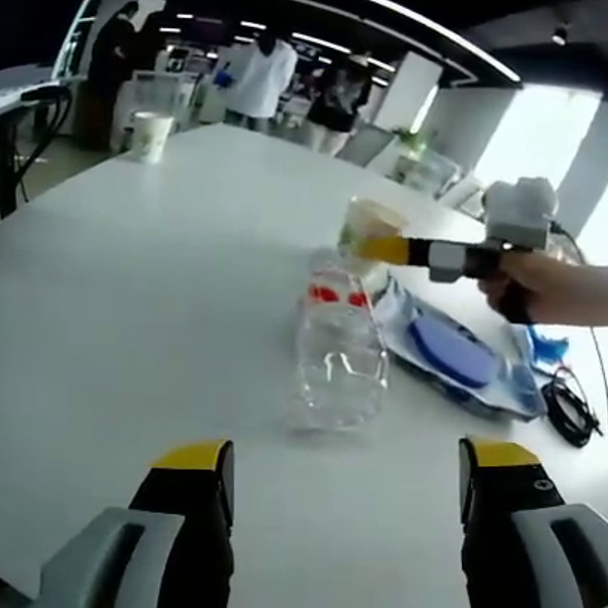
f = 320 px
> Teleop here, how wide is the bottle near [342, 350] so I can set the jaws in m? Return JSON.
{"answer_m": 0.056}
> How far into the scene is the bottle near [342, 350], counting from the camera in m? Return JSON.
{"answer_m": 0.192}
